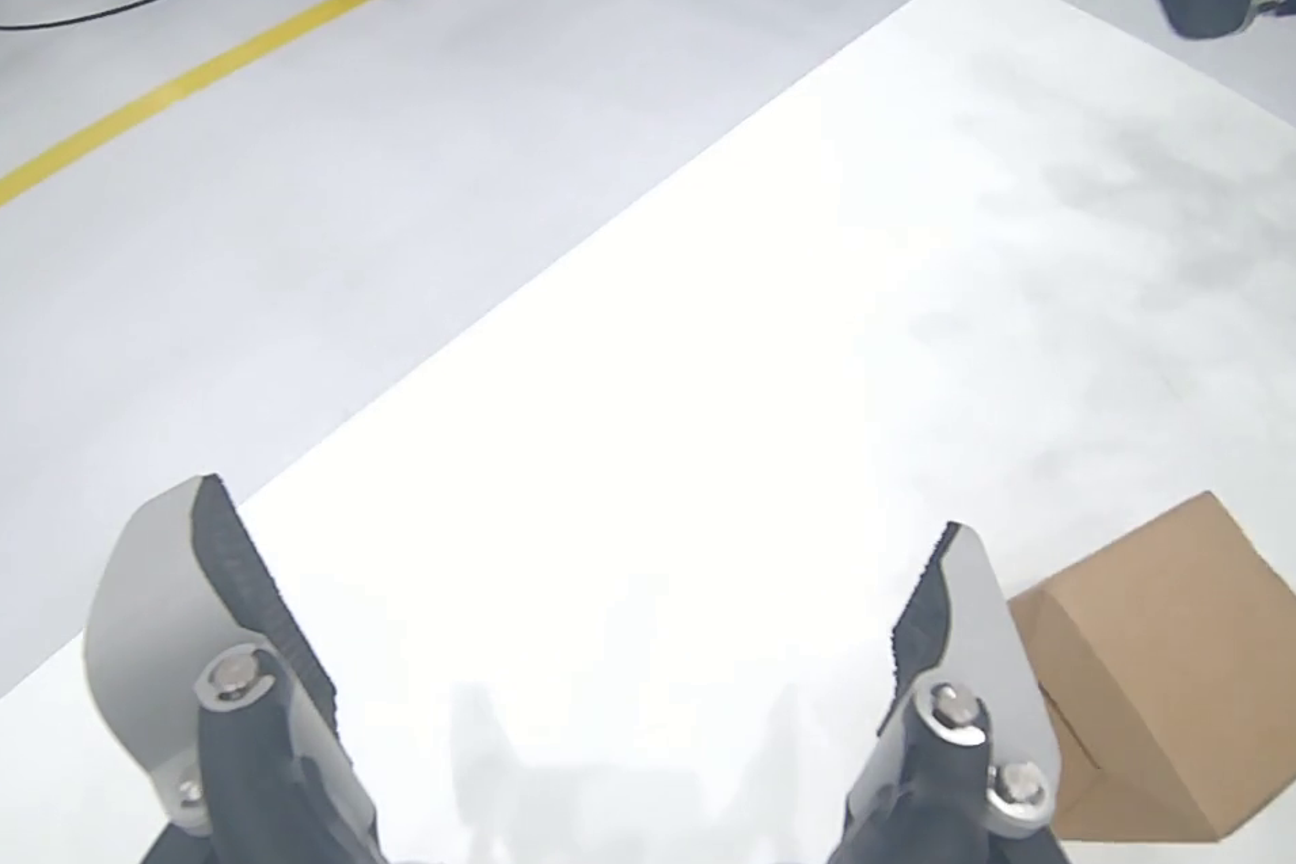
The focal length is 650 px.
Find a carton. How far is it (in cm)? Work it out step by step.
Pixel: (1190, 672)
Endpoints: (1095, 552), (1246, 821)
Span in the image = sqrt((1246 - 1095)^2 + (821 - 552)^2) = 308 px
Physical span ≈ 8.2 cm
Depth = focal length * physical span / span in the image = 650 * 8.2 / 308 = 17.3 cm
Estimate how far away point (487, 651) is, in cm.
25.2
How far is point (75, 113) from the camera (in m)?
1.412
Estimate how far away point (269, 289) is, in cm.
116.3
